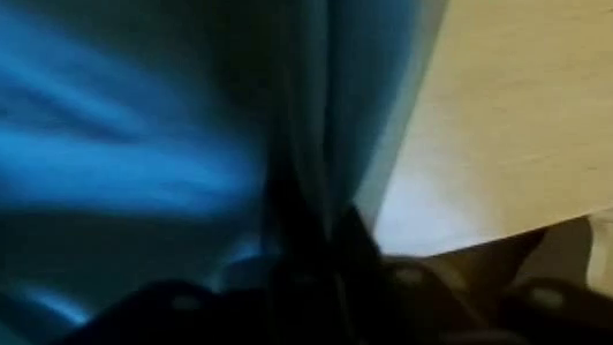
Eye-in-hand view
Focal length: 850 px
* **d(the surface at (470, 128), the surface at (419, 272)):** 467 mm
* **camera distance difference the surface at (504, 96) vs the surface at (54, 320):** 379 mm
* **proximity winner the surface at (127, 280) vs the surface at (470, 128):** the surface at (127, 280)
